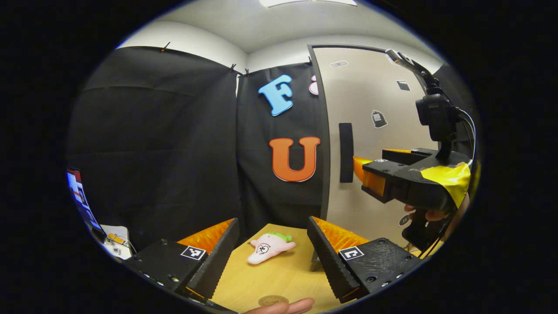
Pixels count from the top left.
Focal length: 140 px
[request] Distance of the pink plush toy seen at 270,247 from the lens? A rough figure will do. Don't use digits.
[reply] Forty-six centimetres.
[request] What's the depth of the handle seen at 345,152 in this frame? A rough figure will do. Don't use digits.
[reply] Twenty-six centimetres.
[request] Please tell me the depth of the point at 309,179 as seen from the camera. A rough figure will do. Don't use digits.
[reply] Eighty centimetres.
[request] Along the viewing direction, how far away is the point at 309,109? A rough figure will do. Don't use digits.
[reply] Eighty-two centimetres.
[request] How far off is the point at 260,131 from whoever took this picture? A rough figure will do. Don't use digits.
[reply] Ninety-one centimetres.
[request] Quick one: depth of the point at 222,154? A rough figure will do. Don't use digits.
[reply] Seventy-eight centimetres.
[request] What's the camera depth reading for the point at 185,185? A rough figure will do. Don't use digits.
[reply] Fifty-six centimetres.
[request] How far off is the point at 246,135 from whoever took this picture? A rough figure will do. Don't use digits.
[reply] Ninety-one centimetres.
